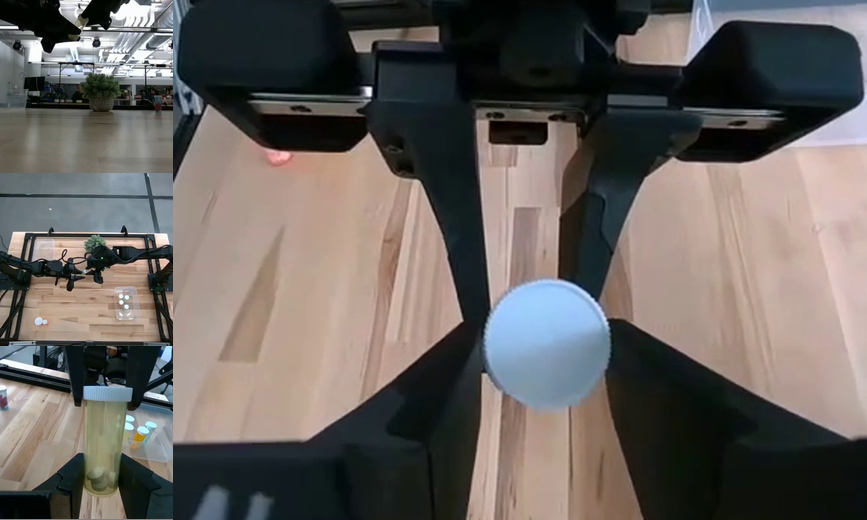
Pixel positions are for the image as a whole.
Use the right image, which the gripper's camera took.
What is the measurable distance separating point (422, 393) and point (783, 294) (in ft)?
1.072

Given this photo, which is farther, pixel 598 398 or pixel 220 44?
pixel 598 398

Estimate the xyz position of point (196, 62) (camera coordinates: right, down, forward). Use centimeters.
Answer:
(-8.2, -5.0, 11.9)

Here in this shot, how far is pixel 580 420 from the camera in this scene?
31.0cm

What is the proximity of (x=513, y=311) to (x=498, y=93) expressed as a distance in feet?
0.255

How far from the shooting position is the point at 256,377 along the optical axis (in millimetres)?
337

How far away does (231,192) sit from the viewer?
1.349ft

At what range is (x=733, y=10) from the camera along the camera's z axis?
1.468ft

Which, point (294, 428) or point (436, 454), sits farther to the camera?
point (294, 428)

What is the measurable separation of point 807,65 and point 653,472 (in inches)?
4.58

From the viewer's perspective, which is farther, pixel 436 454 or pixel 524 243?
pixel 524 243

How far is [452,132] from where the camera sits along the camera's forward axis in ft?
0.446

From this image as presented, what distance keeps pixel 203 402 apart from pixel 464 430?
337 mm

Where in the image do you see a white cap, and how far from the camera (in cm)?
(548, 342), 9.7 cm

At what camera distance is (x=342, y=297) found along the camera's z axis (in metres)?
0.360

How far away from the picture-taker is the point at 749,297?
0.336m

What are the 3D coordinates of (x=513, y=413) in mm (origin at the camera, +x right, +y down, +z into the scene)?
(-4, 98, 315)

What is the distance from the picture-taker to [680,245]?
0.357 metres
